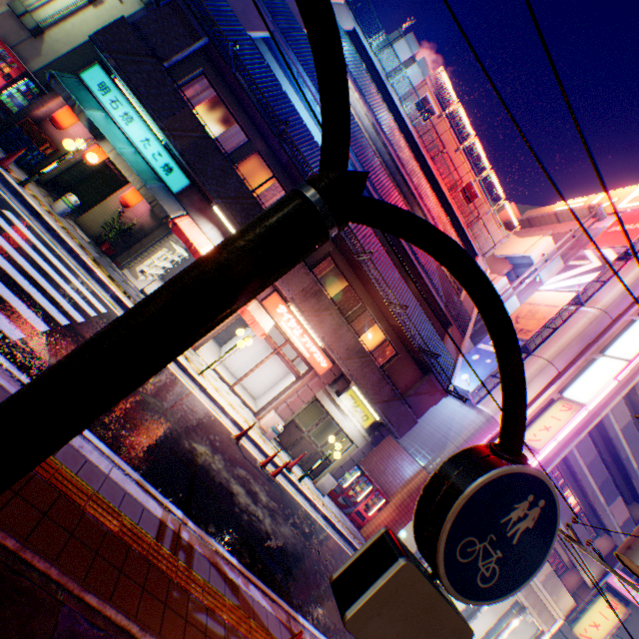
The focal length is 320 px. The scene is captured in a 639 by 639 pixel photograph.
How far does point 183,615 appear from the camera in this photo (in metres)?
3.80

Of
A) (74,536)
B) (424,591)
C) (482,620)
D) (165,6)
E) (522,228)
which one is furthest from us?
(522,228)

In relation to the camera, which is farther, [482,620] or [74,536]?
[482,620]

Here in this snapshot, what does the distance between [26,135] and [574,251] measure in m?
31.8

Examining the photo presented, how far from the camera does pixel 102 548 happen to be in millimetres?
3516

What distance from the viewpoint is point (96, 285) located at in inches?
368

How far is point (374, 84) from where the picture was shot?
18969 mm

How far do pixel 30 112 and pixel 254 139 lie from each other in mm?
7007

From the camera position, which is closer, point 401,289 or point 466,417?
point 401,289

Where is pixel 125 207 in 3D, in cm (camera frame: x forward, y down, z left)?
(1123, -395, 683)

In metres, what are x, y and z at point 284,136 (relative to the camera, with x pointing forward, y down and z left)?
(10.57, -6.06, 1.17)

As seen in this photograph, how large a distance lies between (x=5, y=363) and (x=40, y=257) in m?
4.41

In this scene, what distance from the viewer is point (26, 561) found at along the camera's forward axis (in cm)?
282

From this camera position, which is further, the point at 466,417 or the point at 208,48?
the point at 466,417

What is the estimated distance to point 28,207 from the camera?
29.2 ft

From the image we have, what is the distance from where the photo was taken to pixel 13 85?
34.7ft

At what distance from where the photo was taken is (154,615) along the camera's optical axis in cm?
349

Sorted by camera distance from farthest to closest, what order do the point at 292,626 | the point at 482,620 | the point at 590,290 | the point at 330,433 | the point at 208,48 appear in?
the point at 482,620 > the point at 590,290 > the point at 330,433 > the point at 208,48 > the point at 292,626

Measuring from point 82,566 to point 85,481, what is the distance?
102 centimetres

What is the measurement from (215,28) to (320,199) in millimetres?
13729

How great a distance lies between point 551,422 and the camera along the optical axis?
16.3 meters

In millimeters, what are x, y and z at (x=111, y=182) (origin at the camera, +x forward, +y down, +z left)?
(14180, -6093, 9239)

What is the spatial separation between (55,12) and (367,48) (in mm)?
14267
